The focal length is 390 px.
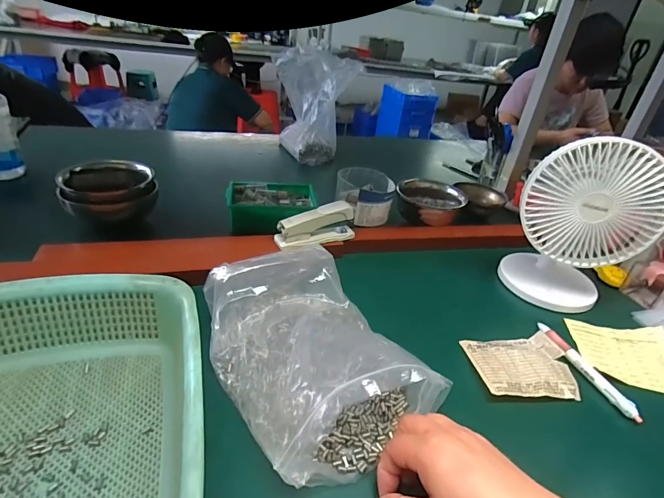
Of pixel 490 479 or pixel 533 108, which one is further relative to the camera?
pixel 533 108

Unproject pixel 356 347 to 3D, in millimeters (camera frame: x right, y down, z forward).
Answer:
(22, 89, 354)

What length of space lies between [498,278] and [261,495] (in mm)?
456

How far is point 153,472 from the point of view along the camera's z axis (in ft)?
0.985

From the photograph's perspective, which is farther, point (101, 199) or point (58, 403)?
point (101, 199)

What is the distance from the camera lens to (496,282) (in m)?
0.600

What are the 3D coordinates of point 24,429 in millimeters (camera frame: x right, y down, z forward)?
(-249, 146, 319)

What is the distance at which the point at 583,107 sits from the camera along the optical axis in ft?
4.914

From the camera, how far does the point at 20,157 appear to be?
2.256 feet

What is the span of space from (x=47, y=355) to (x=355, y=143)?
802 millimetres

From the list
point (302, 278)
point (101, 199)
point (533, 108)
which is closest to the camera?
point (302, 278)

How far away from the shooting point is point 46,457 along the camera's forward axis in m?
0.304

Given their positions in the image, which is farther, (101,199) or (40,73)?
(40,73)

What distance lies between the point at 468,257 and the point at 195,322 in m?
0.455

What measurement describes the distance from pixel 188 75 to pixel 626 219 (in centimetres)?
203.7

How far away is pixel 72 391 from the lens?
13.75 inches

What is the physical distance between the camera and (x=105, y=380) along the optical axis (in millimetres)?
362

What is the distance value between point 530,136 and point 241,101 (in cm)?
169.3

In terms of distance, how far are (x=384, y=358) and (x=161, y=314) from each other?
0.218 metres

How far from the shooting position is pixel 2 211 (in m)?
0.703

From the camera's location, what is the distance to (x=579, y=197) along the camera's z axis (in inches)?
19.26

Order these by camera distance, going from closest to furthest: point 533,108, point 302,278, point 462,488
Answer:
point 462,488
point 302,278
point 533,108

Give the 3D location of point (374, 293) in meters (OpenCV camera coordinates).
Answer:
(0.070, 0.073, 0.639)
